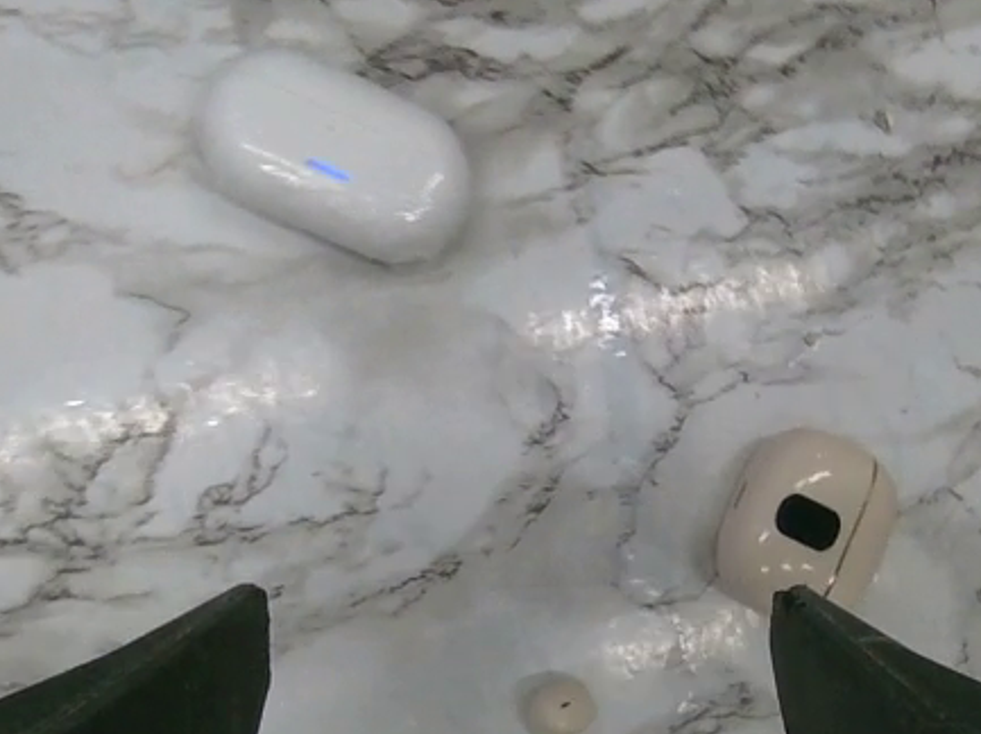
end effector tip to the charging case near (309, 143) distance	0.129 meters
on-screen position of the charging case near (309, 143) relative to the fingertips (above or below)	above
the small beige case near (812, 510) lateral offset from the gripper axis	right by 0.075 meters
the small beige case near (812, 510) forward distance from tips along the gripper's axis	0.069 meters
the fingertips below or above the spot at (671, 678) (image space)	above
